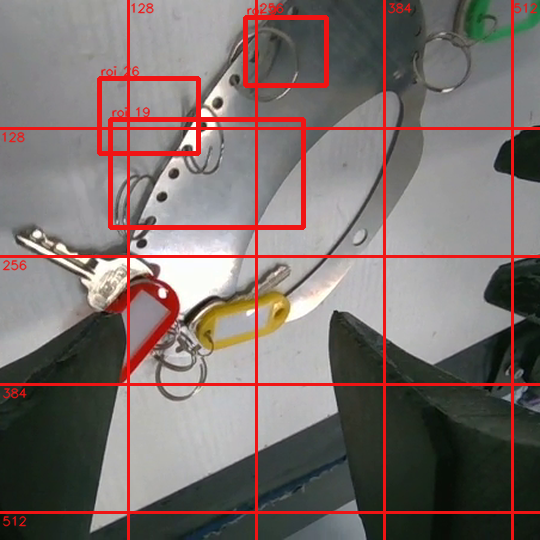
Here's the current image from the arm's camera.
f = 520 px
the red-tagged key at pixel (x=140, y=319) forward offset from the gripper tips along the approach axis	31 millimeters
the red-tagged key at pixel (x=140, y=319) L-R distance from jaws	left: 33 millimeters
